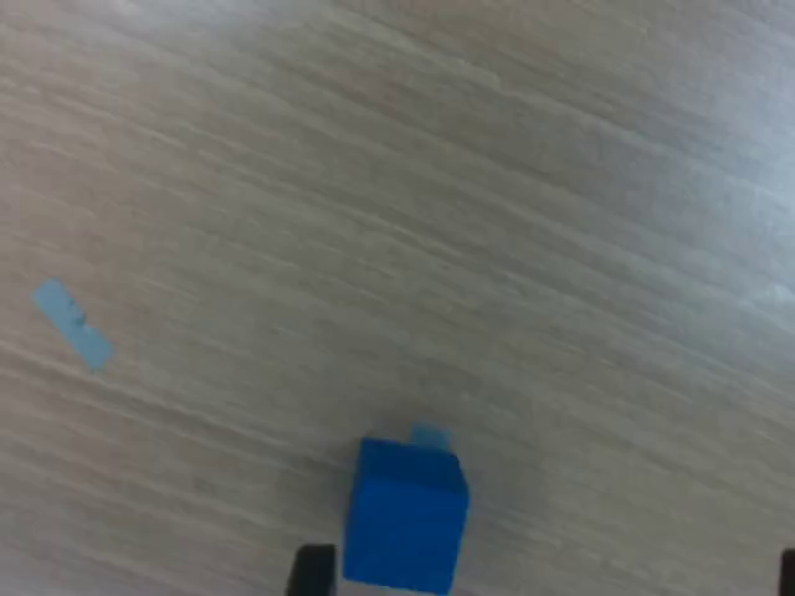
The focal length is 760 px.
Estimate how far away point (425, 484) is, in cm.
17.1
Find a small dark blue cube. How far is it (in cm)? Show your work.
Location: (410, 502)
Opposite edges: (351, 506), (463, 526)
Size in pixels = √((463 - 351)² + (526 - 506)²) = 114 px
Actual size ≈ 2.6 cm
Distance from the camera = focal length × actual size / size in pixels = 760 × 2.6 / 114 = 17.3 cm
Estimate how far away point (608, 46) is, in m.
0.181
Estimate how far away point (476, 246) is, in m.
0.188
